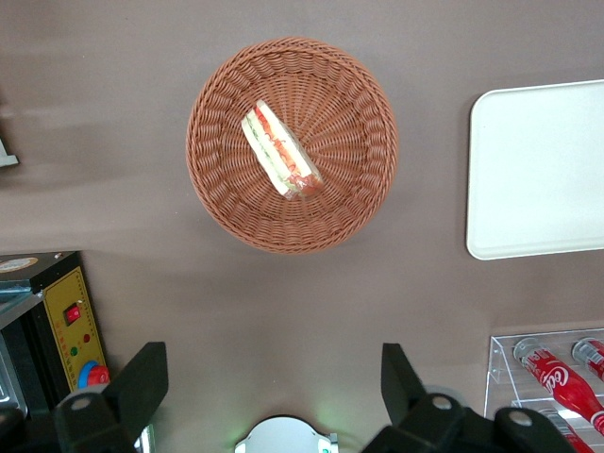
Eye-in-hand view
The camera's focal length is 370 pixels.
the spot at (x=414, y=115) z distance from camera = 545 mm.
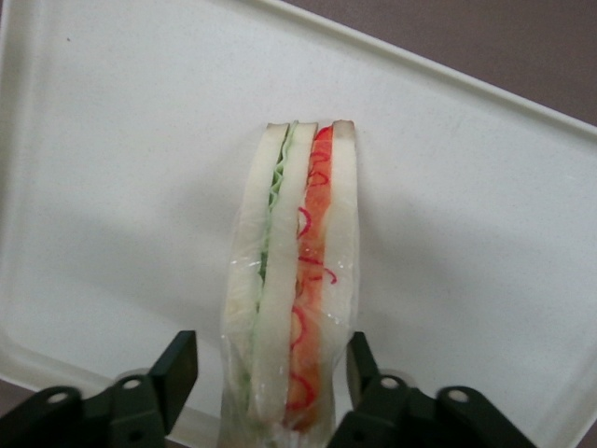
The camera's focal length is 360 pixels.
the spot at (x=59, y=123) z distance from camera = 200 mm.
